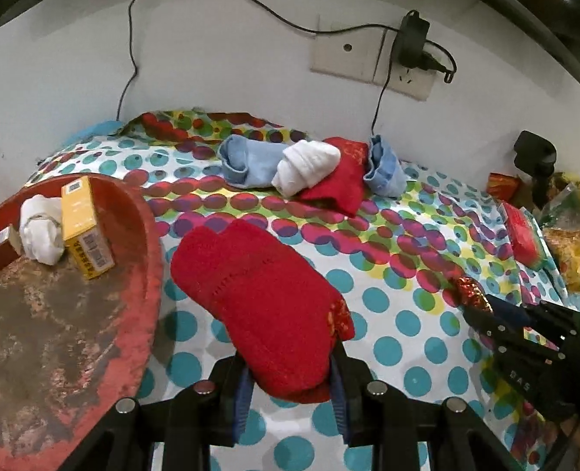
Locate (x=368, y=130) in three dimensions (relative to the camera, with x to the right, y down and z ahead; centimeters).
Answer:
(11.6, -16.1, 36.8)

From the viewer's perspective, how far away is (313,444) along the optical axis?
123 mm

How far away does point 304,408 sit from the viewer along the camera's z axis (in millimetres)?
140

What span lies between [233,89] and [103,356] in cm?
35.5

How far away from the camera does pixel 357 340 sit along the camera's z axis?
0.179 m

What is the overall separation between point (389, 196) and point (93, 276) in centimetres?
32.7

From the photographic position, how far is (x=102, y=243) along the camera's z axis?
6.78 inches

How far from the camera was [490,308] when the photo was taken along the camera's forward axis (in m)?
0.188

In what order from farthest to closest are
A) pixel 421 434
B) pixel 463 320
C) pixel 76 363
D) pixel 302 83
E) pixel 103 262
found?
1. pixel 302 83
2. pixel 463 320
3. pixel 103 262
4. pixel 76 363
5. pixel 421 434

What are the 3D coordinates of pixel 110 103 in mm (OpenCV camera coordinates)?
(-292, -228, 325)

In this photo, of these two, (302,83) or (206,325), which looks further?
(302,83)

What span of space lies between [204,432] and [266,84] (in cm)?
38.2

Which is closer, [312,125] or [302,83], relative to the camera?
[302,83]

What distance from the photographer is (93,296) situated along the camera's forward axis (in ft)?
0.556

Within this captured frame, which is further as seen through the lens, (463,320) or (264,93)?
(264,93)

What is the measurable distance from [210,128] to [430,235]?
0.336m

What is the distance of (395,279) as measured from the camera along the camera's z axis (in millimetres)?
226

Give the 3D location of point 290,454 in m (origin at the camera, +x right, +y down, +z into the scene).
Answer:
(0.000, 0.128, 0.118)

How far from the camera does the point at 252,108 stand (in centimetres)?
35.5

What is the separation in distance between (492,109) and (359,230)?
1.081 ft

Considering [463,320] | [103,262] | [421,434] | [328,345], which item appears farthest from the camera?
[463,320]

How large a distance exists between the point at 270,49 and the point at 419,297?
34.5 centimetres

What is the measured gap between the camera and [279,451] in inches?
4.65
